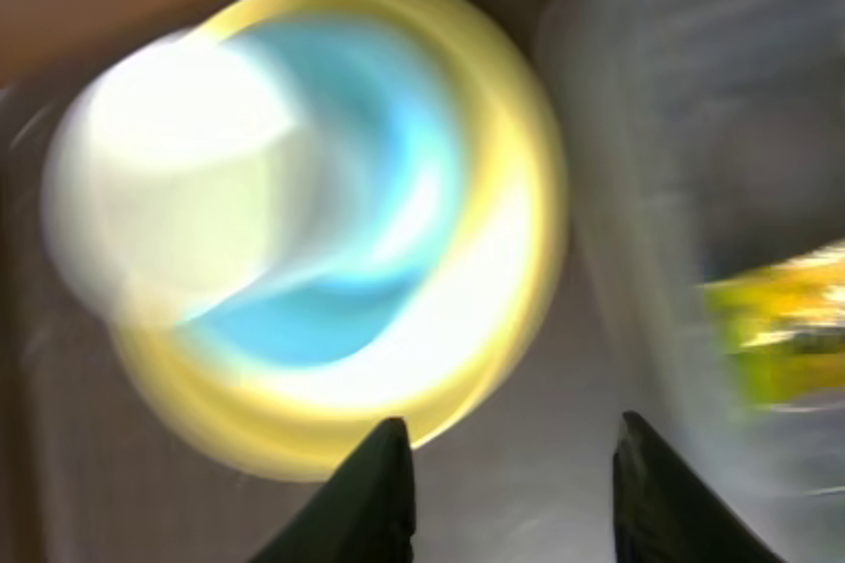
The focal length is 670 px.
**In this wrist camera shot, should the dark brown serving tray at (125, 520) be moved to the right or to the left to line up with the gripper?**
Right

**To decrease the distance from the dark brown serving tray at (125, 520), which vertical direction in the image should the gripper take?**
Down

